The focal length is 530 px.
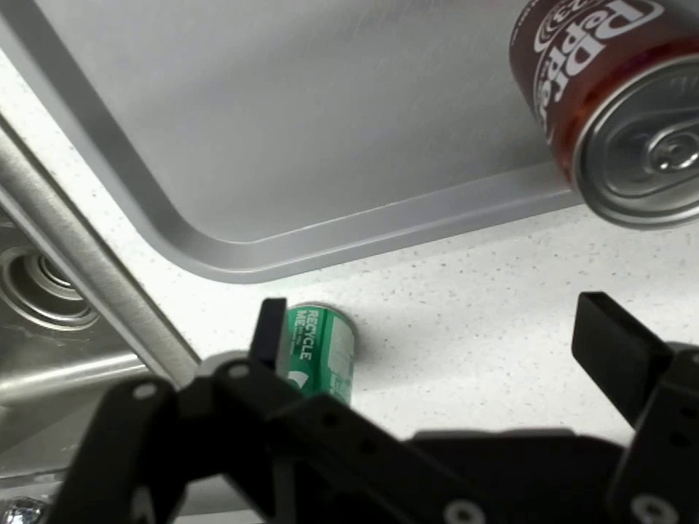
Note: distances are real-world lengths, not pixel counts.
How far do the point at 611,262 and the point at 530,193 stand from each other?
8.0 cm

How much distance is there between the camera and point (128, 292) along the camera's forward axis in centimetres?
35.3

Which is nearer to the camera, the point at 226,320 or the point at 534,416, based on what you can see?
the point at 226,320

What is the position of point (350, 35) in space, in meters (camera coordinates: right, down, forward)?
(0.000, -0.101, 0.236)

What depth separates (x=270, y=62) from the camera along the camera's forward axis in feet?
0.81

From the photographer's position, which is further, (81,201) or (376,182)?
(81,201)

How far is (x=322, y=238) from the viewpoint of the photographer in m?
0.30

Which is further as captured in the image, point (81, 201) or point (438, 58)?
point (81, 201)

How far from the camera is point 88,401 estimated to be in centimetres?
58.4

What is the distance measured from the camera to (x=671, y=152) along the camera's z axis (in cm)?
15.2

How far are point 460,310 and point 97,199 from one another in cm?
23.1

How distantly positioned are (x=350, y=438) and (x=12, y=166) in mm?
296

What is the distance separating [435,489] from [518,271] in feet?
0.85

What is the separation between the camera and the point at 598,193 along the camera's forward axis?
0.16 meters

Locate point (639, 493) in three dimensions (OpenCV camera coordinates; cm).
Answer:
(3.9, 3.1, 7.3)

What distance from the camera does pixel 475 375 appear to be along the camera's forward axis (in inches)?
14.94

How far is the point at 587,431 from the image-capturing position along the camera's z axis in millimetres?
409

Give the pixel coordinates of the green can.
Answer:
[319, 350]
